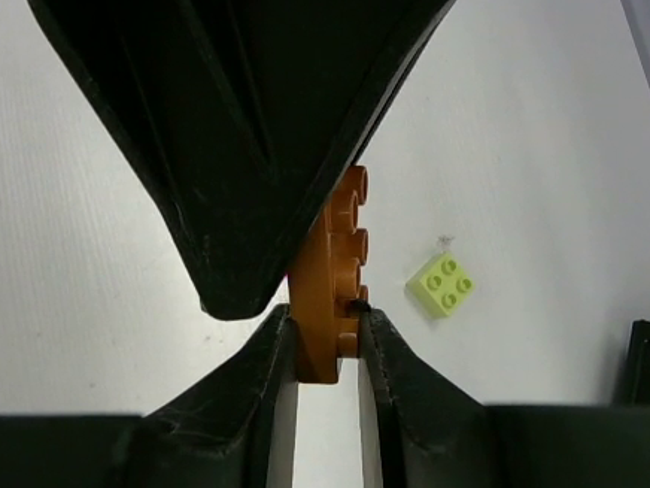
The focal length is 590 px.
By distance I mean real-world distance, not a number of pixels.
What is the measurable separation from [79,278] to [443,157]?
0.852 ft

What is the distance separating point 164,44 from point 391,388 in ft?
0.218

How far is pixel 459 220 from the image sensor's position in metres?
0.425

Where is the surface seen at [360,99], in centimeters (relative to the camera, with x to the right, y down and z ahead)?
(0.5, -2.2, 9.0)

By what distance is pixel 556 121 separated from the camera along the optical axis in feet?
1.564

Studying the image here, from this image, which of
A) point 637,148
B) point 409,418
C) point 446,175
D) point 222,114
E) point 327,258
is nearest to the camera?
point 409,418

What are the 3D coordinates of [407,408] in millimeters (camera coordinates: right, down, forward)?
(12, 23, 82)

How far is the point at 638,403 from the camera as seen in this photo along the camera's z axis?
0.406 meters

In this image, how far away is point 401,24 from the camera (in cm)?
8.0

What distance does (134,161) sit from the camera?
0.106 metres

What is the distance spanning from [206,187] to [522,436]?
0.086 meters

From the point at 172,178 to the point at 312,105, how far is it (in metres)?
0.033

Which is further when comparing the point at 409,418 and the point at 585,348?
the point at 585,348

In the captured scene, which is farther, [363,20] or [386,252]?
[386,252]

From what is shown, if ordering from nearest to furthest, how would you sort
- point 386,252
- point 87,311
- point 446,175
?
point 87,311
point 386,252
point 446,175

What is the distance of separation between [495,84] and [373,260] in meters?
0.183

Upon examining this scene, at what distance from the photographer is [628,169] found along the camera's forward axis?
1.623ft

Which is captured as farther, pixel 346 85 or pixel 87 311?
pixel 87 311

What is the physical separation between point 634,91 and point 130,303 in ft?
1.504

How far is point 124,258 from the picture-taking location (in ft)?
1.114

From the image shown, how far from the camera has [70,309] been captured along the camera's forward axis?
1.064 feet

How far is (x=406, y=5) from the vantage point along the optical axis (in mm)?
81

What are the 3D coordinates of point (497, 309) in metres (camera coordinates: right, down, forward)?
(0.124, 0.047, 0.421)
